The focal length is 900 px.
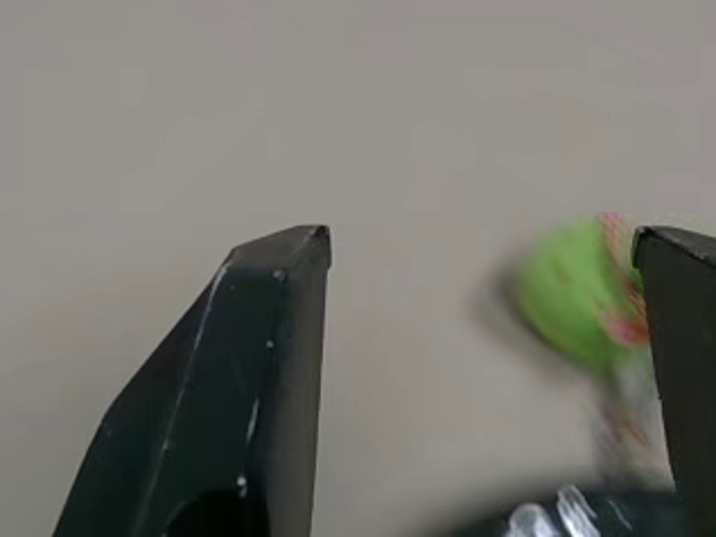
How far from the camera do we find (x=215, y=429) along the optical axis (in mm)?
66

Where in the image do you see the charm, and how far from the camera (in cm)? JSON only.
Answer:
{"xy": [574, 294], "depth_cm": 25.6}

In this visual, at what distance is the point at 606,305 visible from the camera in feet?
0.835

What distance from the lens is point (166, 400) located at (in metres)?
0.069

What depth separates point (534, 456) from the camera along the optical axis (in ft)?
0.731

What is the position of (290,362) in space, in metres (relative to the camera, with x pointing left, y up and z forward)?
(0.005, -0.007, 0.074)

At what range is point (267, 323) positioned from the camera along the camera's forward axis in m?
0.074

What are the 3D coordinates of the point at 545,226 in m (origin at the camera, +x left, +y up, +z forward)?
(-0.062, 0.014, 0.293)

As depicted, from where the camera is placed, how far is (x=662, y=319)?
0.094 meters

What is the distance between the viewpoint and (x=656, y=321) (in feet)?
0.320

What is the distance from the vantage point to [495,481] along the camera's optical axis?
217 mm
